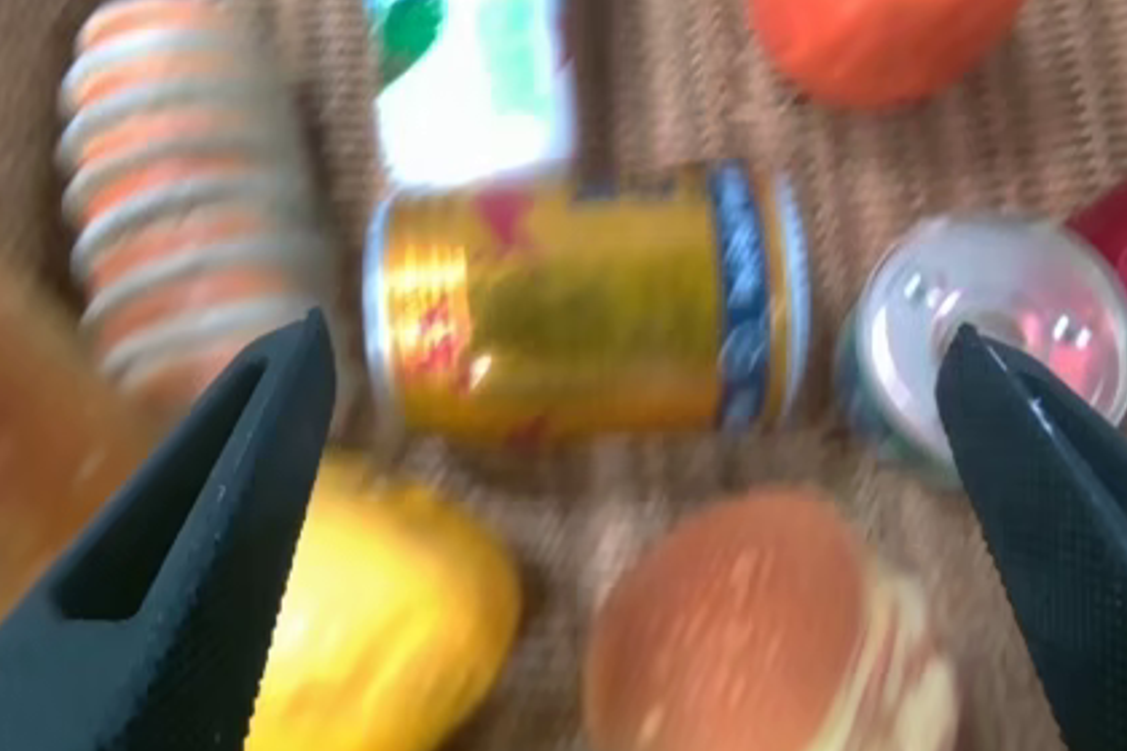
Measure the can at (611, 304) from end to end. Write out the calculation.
Actual size ≈ 9.5 cm
Edge pixels: (366, 322), (810, 290)
Size in the image = √((810 − 366)² + (322 − 290)²) = 445 px
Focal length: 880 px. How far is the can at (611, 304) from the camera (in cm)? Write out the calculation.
Depth = focal length × actual size ÷ size in the image = 880 × 9.5 ÷ 445 = 18.8 cm
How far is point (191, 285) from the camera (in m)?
0.21
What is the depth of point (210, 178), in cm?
21.8
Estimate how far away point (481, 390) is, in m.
0.19
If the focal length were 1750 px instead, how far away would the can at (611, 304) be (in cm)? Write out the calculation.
Depth = focal length × actual size ÷ size in the image = 1750 × 9.5 ÷ 445 = 37.4 cm
